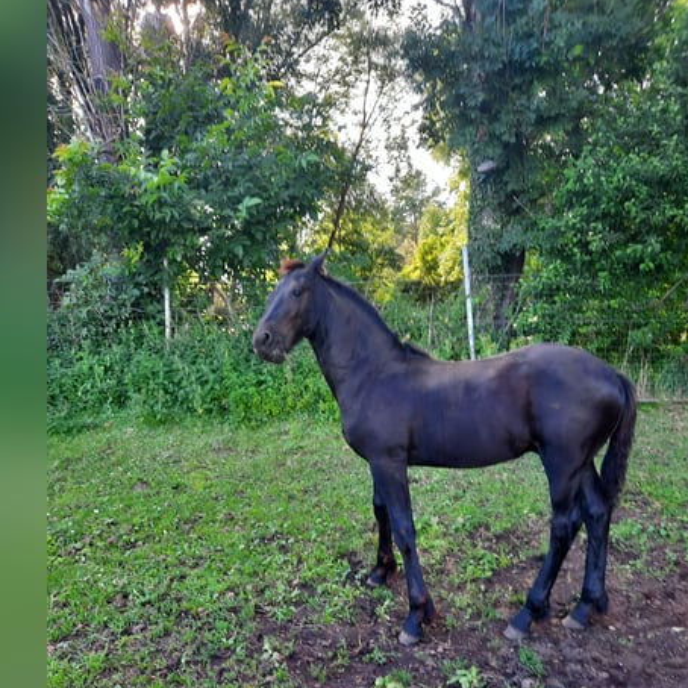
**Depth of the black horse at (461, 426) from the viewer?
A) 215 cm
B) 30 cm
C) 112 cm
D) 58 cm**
A

